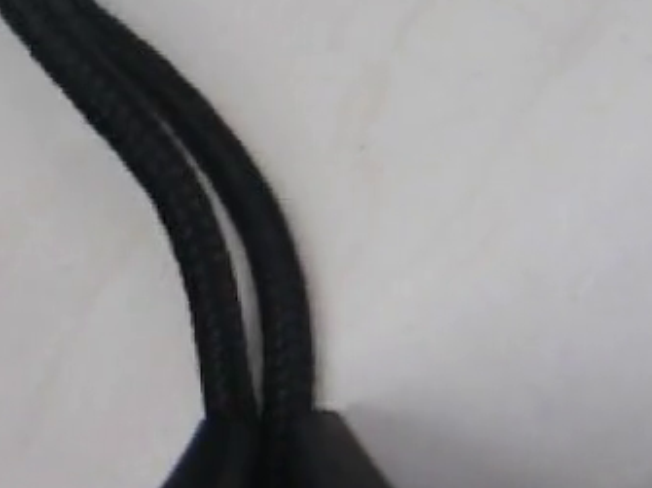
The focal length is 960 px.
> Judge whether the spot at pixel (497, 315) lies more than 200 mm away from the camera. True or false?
False.
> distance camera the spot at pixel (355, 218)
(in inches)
5 in.
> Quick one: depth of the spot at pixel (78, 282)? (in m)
0.13 m.
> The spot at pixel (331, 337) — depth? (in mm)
123 mm.
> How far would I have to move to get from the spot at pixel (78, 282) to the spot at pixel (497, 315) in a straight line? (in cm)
6 cm.
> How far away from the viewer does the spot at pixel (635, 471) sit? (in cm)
11 cm.
